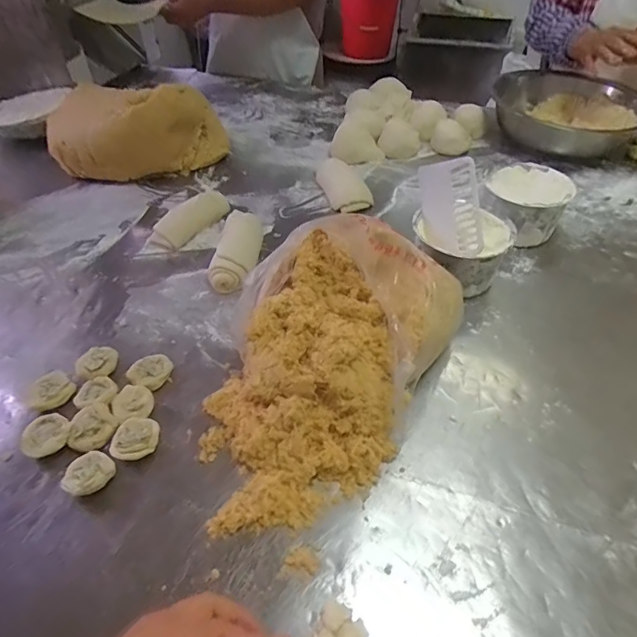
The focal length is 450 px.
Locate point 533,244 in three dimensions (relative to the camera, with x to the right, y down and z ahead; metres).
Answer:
(0.379, -0.130, 0.791)

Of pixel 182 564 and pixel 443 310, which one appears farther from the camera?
pixel 443 310

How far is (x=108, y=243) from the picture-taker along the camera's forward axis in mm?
811

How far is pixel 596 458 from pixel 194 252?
0.674 metres

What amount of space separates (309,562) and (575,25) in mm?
1290

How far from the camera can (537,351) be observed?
62.6cm

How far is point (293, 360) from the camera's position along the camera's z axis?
50.6 centimetres

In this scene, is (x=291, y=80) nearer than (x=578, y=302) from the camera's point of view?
No

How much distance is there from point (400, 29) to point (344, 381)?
235.6 centimetres

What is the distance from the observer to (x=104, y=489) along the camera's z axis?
498 mm

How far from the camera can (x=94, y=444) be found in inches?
20.68

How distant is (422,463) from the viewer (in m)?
0.514

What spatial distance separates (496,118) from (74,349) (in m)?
1.044

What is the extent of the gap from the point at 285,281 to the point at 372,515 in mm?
293

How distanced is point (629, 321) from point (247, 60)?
125.1 cm

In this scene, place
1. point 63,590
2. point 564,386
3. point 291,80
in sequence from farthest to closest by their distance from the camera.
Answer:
point 291,80 > point 564,386 > point 63,590

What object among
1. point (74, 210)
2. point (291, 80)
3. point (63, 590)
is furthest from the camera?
point (291, 80)

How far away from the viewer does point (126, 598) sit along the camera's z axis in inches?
16.49

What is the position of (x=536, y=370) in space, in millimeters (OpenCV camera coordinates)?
(294, 70, 605)

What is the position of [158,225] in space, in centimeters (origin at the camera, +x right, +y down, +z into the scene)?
(-28.0, -16.3, 78.8)

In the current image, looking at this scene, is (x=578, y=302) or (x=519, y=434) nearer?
(x=519, y=434)

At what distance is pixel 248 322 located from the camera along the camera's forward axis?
55.4 cm

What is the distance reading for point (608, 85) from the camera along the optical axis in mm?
1040
